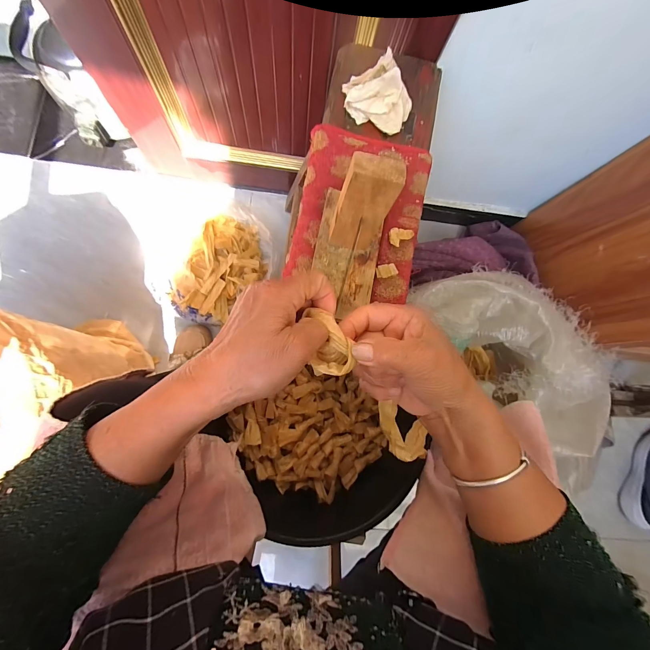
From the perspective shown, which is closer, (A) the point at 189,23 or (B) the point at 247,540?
(B) the point at 247,540

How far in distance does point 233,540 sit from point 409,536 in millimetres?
201

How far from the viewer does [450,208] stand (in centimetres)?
82.6

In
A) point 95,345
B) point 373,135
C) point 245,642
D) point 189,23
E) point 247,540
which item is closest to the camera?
point 245,642

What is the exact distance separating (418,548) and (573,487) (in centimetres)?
49.8

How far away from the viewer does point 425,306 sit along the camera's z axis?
1.752ft

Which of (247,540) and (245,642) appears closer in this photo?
(245,642)

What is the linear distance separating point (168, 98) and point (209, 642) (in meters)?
0.752

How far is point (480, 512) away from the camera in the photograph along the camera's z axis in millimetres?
262

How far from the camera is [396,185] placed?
246 millimetres

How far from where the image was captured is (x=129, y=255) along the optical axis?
78.7 centimetres

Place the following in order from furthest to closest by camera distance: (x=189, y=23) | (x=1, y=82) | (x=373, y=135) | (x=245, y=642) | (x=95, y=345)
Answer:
1. (x=1, y=82)
2. (x=95, y=345)
3. (x=189, y=23)
4. (x=373, y=135)
5. (x=245, y=642)

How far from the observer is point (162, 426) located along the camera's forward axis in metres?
0.203

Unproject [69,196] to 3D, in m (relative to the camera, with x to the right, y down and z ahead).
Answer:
(-0.638, -0.321, 0.789)

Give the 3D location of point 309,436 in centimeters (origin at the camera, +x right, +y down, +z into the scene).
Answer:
(-2.5, 17.8, 50.6)

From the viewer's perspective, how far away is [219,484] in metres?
0.371

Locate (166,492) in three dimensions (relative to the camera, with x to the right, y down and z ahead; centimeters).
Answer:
(-15.8, 16.6, 31.4)

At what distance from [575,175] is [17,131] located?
133.4 centimetres

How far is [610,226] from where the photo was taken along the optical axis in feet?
1.954

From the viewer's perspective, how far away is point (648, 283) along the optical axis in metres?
0.520

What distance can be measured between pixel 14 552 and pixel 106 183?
86.6 cm

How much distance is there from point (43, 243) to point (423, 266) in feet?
2.967

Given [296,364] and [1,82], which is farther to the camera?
[1,82]
